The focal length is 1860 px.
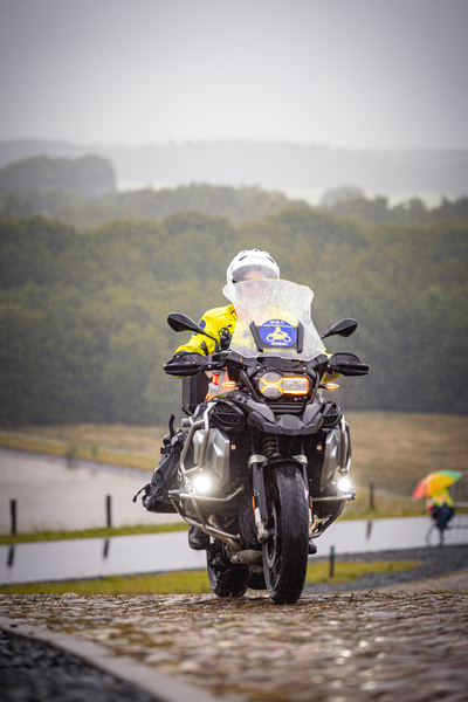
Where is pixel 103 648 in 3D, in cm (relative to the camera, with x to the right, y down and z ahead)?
(-58, 133, 833)

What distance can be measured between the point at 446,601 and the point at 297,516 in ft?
5.20

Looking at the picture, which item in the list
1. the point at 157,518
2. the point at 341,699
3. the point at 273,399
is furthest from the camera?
the point at 157,518

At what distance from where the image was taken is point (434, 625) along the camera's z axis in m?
9.41

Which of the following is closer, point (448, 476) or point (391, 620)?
point (391, 620)

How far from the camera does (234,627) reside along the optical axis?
9.58m

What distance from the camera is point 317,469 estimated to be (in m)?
12.4

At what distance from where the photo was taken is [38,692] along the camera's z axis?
281 inches

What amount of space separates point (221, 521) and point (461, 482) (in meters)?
62.4

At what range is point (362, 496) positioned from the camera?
72437 mm

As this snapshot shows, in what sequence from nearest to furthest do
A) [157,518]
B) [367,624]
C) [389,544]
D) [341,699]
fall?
[341,699], [367,624], [389,544], [157,518]

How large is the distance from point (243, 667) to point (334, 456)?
15.3 feet

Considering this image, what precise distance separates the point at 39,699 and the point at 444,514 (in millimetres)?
39093

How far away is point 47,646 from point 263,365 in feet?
12.5

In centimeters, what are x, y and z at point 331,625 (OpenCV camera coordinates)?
(50, 141, 958)

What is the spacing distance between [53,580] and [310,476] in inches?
767

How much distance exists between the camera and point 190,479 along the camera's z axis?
12672 millimetres

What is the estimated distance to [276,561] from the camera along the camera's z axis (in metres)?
11.5

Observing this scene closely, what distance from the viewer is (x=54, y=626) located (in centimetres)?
977

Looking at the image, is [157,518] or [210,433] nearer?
[210,433]

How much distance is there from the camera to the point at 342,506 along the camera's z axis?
1271cm

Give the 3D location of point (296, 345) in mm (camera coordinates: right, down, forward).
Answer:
(419, -35, 12453)

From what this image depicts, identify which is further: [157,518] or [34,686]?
[157,518]
